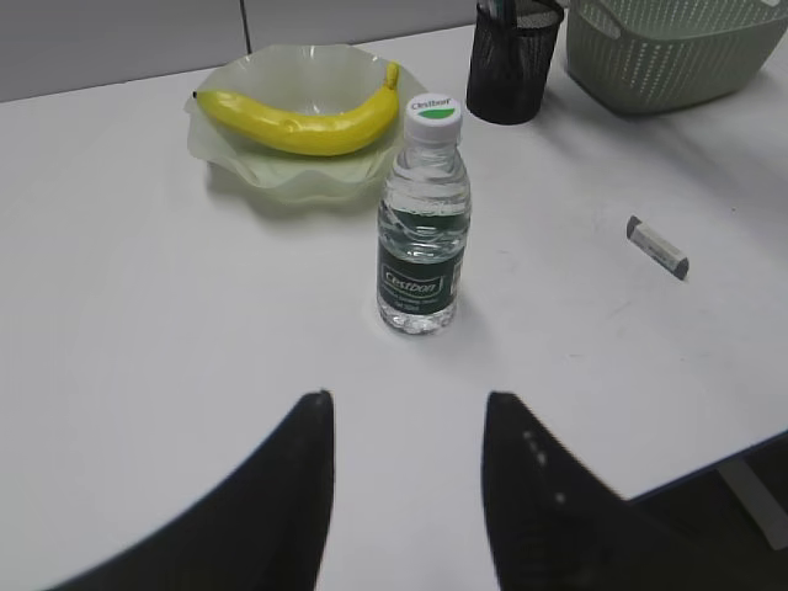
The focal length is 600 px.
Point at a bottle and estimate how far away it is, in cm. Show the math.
Pixel: (422, 223)
Edge pixels: (378, 213), (470, 213)
Size in pixels = 470 - 378 = 92 px
True size ~ 5.6 cm
Distance = focal length * true size / size in pixels = 600 * 5.6 / 92 = 36.5 cm
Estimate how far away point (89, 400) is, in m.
0.390
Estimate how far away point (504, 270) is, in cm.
47.7
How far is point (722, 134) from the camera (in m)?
0.607
